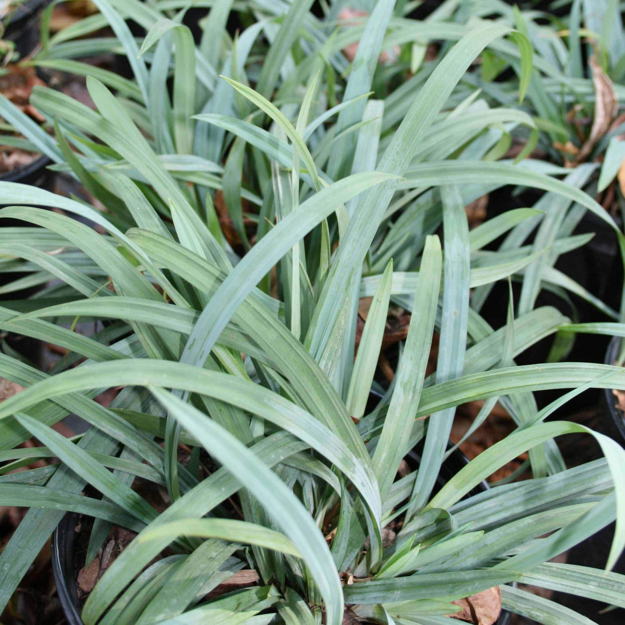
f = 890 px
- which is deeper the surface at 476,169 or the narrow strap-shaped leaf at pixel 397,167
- The surface at 476,169
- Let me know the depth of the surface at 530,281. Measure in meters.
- 0.498m
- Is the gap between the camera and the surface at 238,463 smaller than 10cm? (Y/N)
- N
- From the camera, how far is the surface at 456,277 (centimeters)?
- 43.3cm
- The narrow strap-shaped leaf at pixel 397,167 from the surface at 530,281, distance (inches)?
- 5.9in
